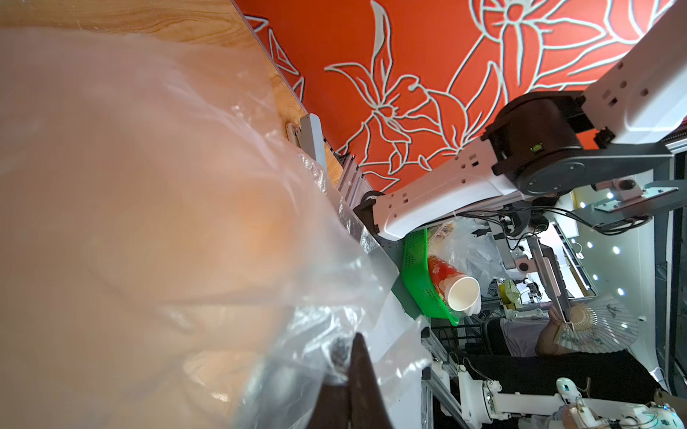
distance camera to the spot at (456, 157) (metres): 0.348
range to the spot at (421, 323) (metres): 0.782
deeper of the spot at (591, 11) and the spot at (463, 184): spot at (591, 11)
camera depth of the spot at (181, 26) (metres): 0.371
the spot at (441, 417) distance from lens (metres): 0.813
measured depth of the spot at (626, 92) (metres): 0.229
